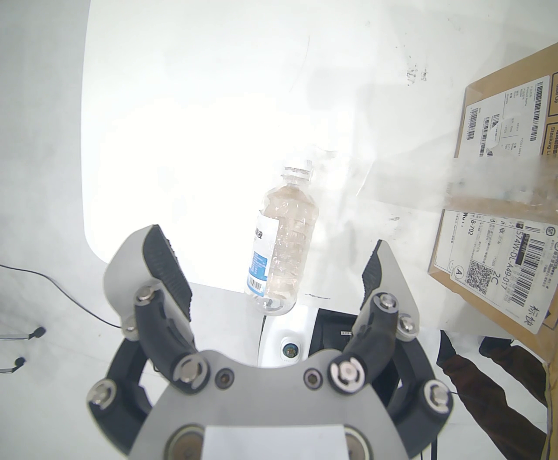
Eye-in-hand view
Using depth, how far is the box at (493, 244) from pixel (324, 32)? In centimeters, please. Number only.
28.4
How far does the box at (493, 244) lie from the point of view of this shot? In centimeters, please. Number only.
18.8
i need the depth for pixel (324, 32)
In centimeters, please. Number only.
21.9
What's the length of the vector from pixel (148, 216) to pixel (316, 377)? In centimeters, please. Number only.
30.4
Which of the two, pixel (148, 216) or pixel (258, 82), is further from the camera?
pixel (148, 216)
